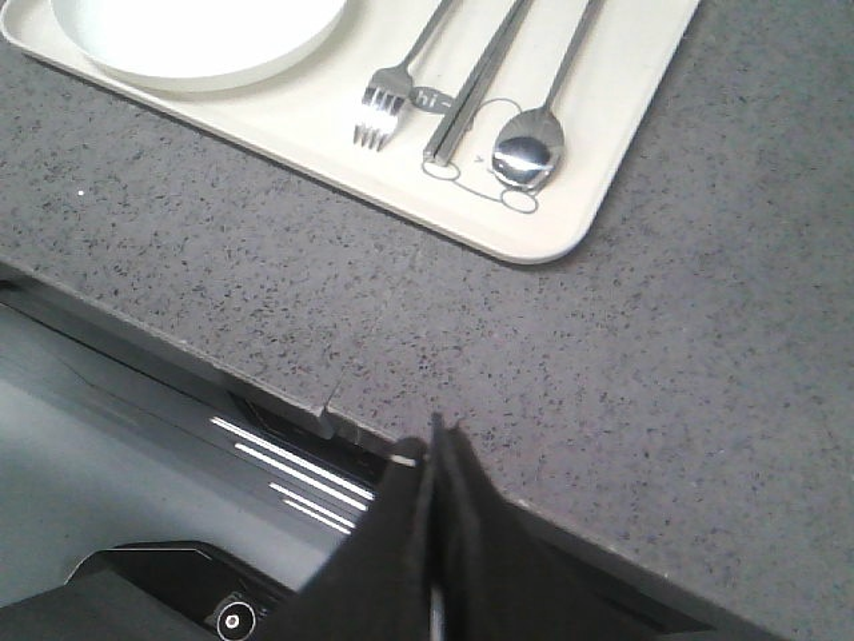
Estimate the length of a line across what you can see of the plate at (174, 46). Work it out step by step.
Actual size ≈ 14.2 cm
Edges: (78, 45), (318, 45)
Size in pixels = 318 - 78 = 240 px
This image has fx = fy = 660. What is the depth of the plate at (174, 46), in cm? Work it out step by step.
Distance = focal length · actual size / size in pixels = 660 · 14.2 / 240 = 39.0 cm
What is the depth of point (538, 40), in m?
0.41
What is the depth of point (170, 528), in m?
1.04
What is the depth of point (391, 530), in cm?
8.2
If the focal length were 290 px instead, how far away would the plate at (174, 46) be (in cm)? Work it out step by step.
Distance = focal length · actual size / size in pixels = 290 · 14.2 / 240 = 17.2 cm
